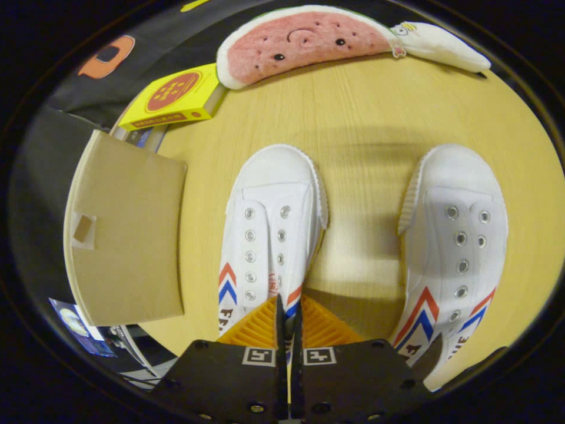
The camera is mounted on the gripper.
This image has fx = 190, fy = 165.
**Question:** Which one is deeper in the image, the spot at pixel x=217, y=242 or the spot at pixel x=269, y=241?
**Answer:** spot at pixel x=217, y=242

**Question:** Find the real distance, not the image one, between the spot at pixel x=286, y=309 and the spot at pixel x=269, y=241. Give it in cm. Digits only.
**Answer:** 6.0

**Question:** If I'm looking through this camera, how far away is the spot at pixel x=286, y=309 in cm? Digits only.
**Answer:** 11.7

